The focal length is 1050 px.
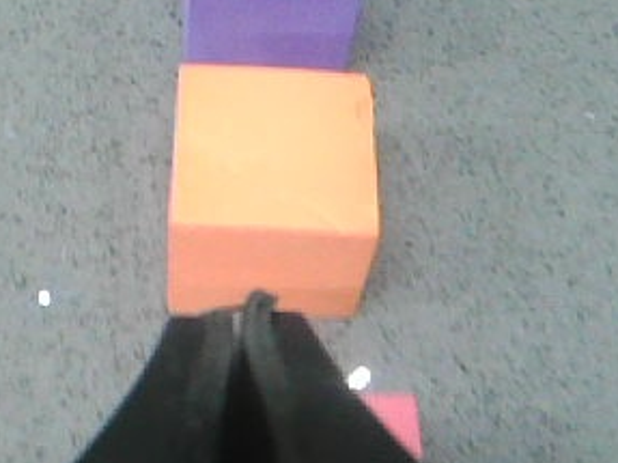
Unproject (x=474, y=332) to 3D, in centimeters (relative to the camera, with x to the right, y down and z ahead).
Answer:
(5.6, 3.4, 37.2)

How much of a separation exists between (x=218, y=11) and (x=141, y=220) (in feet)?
0.262

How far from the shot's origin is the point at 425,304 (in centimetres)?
37.5

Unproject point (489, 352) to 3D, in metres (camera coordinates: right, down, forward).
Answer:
(0.061, 0.040, 0.369)

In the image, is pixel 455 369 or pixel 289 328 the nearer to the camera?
pixel 289 328

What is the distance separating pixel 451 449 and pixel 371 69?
0.155 m

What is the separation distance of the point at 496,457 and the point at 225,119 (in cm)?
13.8

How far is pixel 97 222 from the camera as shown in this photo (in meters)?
0.375

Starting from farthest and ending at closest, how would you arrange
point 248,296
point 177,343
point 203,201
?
point 248,296, point 203,201, point 177,343

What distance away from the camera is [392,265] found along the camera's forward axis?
381 mm

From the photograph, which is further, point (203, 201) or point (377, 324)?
point (377, 324)

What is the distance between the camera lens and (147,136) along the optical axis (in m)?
0.396

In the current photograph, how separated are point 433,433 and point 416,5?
18.5 cm

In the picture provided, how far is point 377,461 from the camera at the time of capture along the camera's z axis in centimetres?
8.8

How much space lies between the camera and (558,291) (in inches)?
15.09

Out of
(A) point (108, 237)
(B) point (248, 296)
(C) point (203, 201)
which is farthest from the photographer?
(A) point (108, 237)

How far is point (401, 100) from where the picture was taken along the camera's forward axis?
0.419m

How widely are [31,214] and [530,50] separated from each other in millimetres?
213

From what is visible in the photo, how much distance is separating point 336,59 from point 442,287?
0.312ft

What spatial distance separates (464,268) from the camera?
1.260ft

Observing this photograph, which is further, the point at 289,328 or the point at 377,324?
the point at 377,324

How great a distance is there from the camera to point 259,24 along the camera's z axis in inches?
14.81

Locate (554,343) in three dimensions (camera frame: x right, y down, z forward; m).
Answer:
(0.083, 0.038, 0.373)
